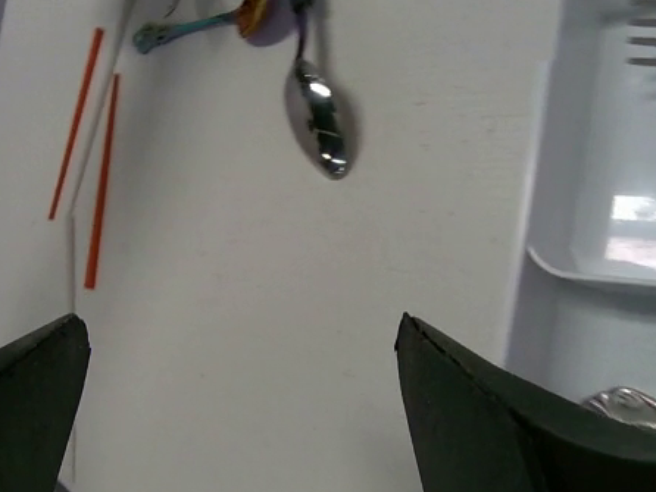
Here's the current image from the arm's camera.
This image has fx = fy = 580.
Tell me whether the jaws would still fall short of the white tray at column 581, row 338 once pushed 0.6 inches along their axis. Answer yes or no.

Yes.

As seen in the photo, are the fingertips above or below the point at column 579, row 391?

Above.

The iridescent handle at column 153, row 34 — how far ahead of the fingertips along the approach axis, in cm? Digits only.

35.2

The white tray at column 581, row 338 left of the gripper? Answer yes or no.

No.

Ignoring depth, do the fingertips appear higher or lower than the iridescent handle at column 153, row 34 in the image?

Lower.

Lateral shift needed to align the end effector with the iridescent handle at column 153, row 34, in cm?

left: 8.7

